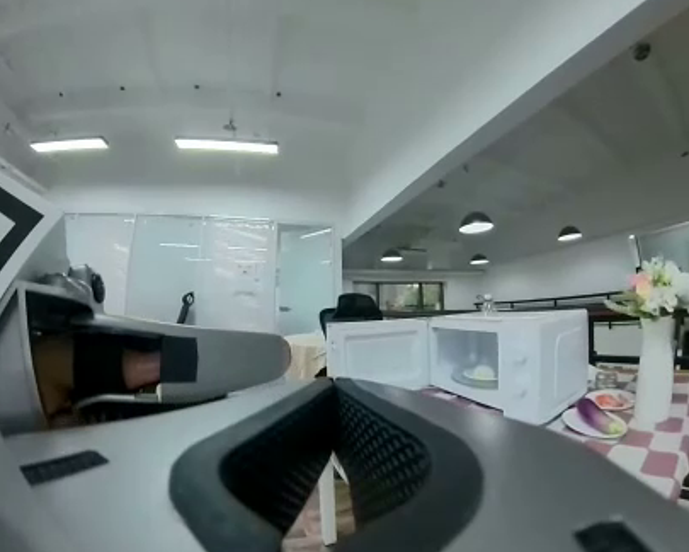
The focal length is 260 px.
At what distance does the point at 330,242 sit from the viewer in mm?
4199

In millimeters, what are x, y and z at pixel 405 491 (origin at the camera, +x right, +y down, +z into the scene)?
(19, 66, 66)

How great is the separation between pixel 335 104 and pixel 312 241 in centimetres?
210.2

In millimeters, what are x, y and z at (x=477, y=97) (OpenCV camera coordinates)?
(892, -1168, 1363)

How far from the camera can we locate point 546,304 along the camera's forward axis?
4.858 metres

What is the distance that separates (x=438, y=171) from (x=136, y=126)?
4.368 m

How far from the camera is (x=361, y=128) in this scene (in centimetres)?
330.2

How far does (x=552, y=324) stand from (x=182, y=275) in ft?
13.356

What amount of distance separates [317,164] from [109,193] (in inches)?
140.03

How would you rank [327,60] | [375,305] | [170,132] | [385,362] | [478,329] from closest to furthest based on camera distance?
[478,329], [385,362], [375,305], [327,60], [170,132]

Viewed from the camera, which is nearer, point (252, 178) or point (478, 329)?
point (478, 329)

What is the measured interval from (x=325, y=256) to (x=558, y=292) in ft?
16.283

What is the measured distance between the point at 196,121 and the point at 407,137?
118.13 inches

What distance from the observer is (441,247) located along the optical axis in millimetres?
6150

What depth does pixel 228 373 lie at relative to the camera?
0.352ft

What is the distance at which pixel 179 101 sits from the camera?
2653 mm

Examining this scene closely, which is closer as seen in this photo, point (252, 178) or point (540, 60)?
point (540, 60)

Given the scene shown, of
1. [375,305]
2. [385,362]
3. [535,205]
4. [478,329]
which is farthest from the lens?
[535,205]

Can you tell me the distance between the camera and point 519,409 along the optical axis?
49.7cm

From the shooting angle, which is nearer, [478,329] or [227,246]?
[478,329]

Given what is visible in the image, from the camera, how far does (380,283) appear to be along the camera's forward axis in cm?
607.0

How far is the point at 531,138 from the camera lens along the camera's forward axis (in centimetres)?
270.2

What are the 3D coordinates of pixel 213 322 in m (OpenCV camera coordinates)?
(-1.885, 0.696, 3.449)
